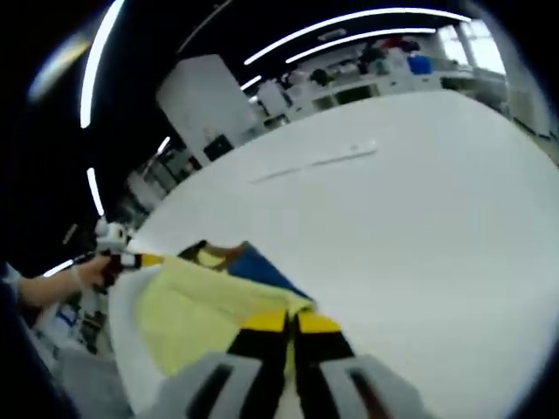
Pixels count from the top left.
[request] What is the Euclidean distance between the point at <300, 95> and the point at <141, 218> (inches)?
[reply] About 217 in.
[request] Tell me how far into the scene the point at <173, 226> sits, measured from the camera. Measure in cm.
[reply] Roughly 55 cm.
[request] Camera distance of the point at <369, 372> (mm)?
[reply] Estimated at 49 mm.
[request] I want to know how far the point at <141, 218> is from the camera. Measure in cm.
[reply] 437 cm.
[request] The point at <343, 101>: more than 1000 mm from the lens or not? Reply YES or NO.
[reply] YES
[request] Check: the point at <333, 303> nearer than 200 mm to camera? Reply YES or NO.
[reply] YES
